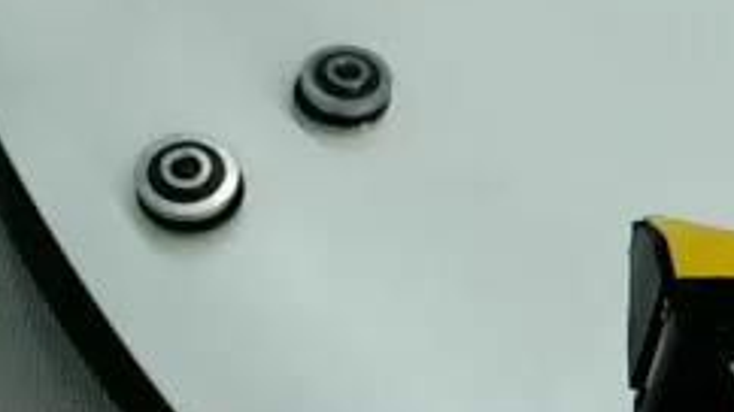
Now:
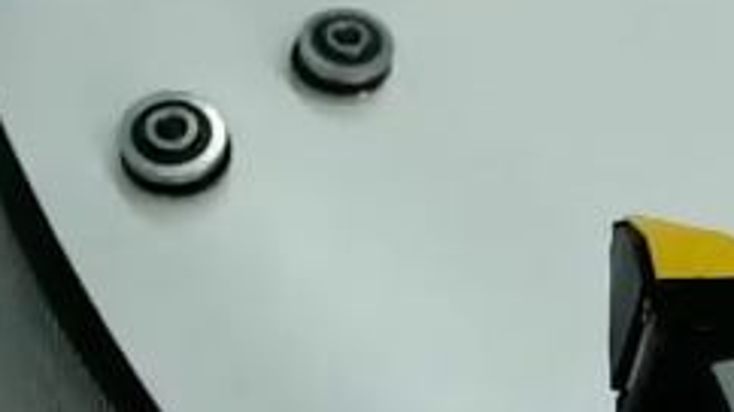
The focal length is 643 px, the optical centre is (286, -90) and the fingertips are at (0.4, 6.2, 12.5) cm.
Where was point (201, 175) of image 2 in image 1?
[216, 212]
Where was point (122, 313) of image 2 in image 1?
[149, 349]
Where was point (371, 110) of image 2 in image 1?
[374, 141]
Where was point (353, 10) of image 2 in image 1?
[351, 46]
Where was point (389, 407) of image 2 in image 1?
out of view
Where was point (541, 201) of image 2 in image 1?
[544, 221]
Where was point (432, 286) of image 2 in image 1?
[444, 309]
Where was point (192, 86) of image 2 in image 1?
[202, 126]
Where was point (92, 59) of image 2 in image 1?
[93, 103]
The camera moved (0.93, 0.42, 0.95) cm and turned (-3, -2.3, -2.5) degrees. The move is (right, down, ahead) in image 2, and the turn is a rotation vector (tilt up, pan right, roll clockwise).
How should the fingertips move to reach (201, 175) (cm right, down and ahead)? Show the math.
Same point in image 1: (216, 212)
Lens distortion: large, but it has little effect on this depth
Without the rotation = (216, 212) rotated by (3, 2.3, 2.5) degrees = (231, 168)
Parallax in x = 231 - 201 = 30 px
Pixels from centre = 231 - 286 = -55 px
Depth = (focal length * move right - pixels from centre * move ahead) / parallax = (643 * 0.93 - (-55) * 0.95) / 30 = (597.99 - (-52.25)) / 30 = 650.24 / 30 = 21.7 cm
Right of the camera ≈ -3.1 cm
Down from the camera ≈ 9.6 cm
From the fingertips = (right, down, depth) - fingertips = (-3.1, 9.6, 21.7) - (0.4, 6.2, 12.5) = (-3.5, 3.4, 9.2) cm
Is that point where the fingertips would close? no
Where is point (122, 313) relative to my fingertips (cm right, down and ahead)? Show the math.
Same point in image 1: (149, 349)
Lens distortion: large, but it has little effect on this depth
Without the rotation = (149, 349) rotated by (3, 2.3, 2.5) degrees = (162, 293)
Parallax in x = 162 - 122 = 40 px
Pixels from centre = 162 - 286 = -124 px
Depth = (focal length * move right - pixels from centre * move ahead) / parallax = (643 * 0.93 - (-124) * 0.95) / 40 = (597.99 - (-117.8)) / 40 = 715.79 / 40 = 17.9 cm
Right of the camera ≈ -5.4 cm
Down from the camera ≈ 13.5 cm
From the fingertips = (right, down, depth) - fingertips = (-5.4, 13.5, 17.9) - (0.4, 6.2, 12.5) = (-5.8, 7.3, 5.4) cm
Is that point where the fingertips would close? no
